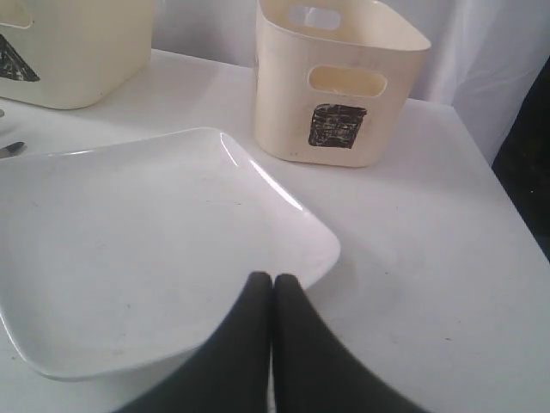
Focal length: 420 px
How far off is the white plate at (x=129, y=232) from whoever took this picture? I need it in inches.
It's 14.5 in away.
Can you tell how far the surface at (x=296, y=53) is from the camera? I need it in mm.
That's 397 mm.
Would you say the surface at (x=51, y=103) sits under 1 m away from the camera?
yes
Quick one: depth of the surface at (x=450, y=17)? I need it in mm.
Estimated at 714 mm.
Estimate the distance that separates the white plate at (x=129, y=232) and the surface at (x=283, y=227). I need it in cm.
They're about 13.7 cm apart.
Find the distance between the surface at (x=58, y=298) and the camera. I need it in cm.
It's roughly 30.5 cm from the lens.
